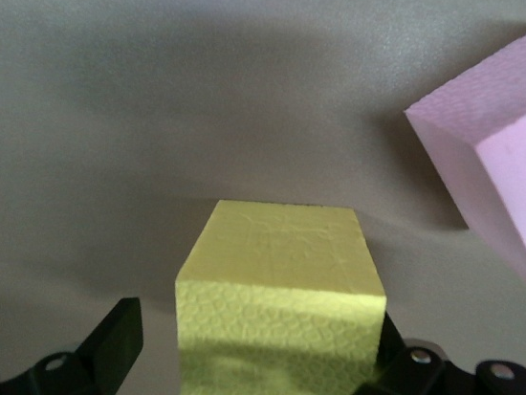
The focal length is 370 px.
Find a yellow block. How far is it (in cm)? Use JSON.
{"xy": [278, 304], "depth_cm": 10.0}
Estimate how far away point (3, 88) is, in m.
0.15
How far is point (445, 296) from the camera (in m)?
0.17
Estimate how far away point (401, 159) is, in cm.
15.2
